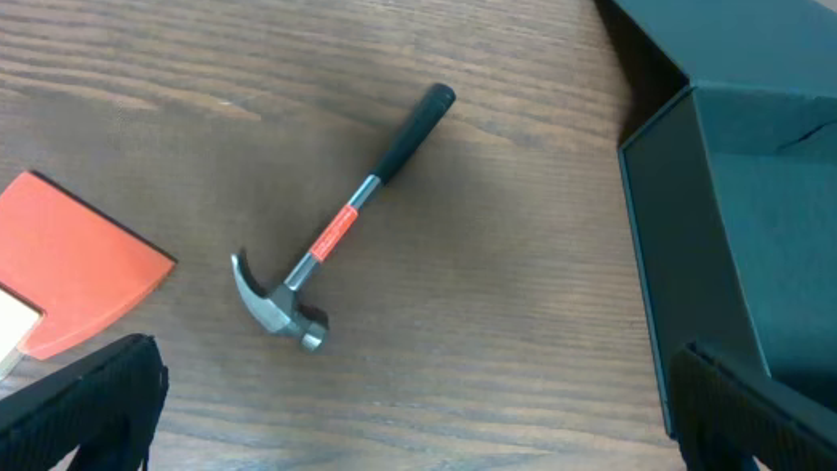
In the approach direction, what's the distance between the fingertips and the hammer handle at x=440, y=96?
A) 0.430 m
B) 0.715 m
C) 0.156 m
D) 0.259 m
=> D
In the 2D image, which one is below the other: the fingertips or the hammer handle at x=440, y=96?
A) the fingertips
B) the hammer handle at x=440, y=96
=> A
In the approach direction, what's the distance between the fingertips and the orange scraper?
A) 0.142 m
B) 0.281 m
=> A
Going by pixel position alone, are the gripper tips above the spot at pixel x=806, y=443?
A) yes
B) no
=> A
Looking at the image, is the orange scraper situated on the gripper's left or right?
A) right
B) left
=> B
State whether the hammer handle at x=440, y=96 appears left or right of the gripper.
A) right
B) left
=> A
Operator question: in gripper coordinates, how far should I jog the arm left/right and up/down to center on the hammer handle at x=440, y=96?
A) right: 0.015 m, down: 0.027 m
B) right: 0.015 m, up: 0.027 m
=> A
